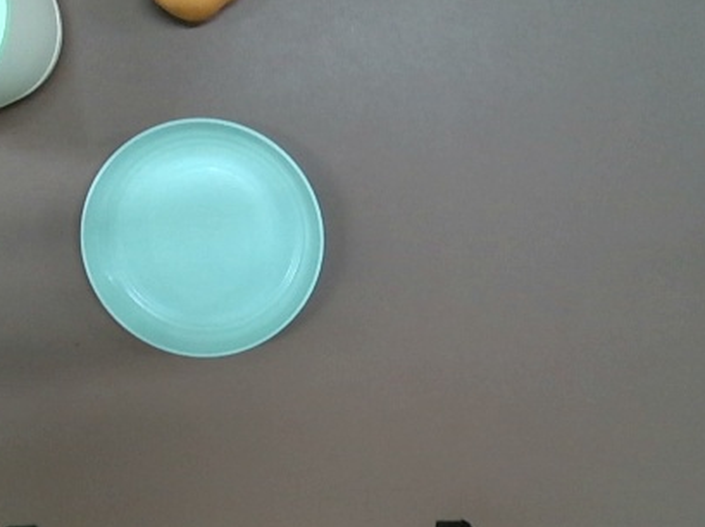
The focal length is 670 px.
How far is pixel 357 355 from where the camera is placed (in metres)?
0.595

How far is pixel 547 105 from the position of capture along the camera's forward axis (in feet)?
1.872

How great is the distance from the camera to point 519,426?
63.0 cm

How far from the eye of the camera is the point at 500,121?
569mm

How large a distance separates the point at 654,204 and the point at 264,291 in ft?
1.130

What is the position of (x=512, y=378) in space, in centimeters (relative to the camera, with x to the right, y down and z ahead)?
(14.4, 10.5, 61.9)

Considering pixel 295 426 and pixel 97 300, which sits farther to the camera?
pixel 295 426

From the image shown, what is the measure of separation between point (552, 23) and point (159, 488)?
1.734ft

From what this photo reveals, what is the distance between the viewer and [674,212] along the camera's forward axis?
60.4 cm

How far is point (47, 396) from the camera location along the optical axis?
56.6cm

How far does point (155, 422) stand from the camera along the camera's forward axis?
0.584 meters

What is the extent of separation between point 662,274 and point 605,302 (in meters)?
0.055

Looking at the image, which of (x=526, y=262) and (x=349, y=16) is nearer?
(x=349, y=16)

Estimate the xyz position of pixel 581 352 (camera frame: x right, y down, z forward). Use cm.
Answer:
(20.6, 8.1, 62.2)

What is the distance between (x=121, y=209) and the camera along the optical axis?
53.3 cm

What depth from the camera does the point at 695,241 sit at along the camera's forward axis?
2.011ft

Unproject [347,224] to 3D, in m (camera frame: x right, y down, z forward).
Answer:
(-0.006, -0.033, 0.571)

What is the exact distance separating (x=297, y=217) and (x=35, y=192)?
0.718 feet

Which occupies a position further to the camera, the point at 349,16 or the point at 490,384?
the point at 490,384

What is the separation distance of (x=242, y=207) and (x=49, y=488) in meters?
0.320

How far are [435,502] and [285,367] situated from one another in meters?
0.199
